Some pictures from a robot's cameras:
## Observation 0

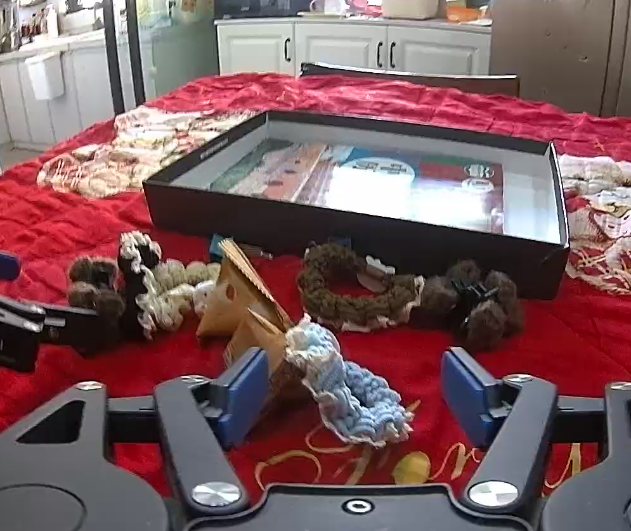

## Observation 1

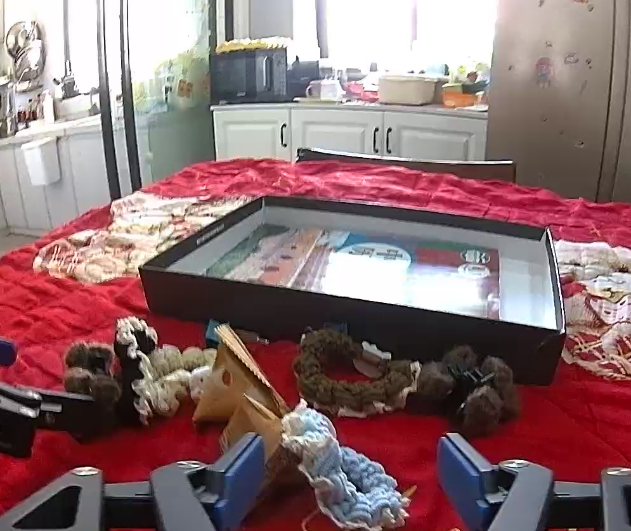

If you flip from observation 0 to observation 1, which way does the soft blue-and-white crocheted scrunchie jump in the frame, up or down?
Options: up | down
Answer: down
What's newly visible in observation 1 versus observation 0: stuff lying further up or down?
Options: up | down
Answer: up
